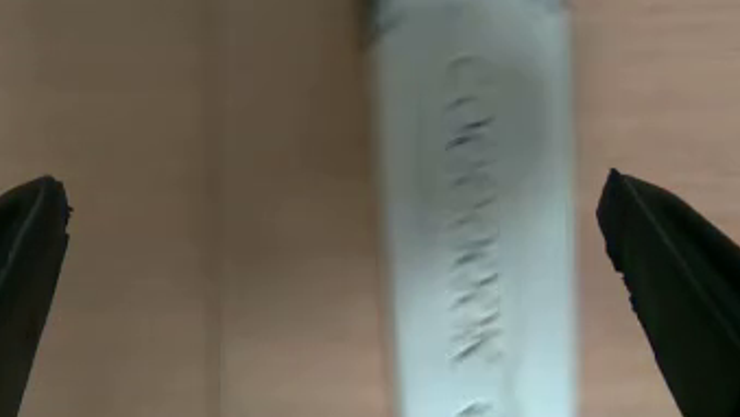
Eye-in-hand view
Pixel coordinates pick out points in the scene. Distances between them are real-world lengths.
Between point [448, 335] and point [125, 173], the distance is 3.7 inches.
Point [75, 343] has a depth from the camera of 7.2 inches.
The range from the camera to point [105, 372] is 7.2 inches.
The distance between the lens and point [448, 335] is 7.1 inches.
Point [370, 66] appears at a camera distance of 7.6 inches.
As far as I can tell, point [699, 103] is 7.9 inches from the camera.
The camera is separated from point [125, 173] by 7.3 inches.
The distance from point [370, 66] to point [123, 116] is 2.7 inches.
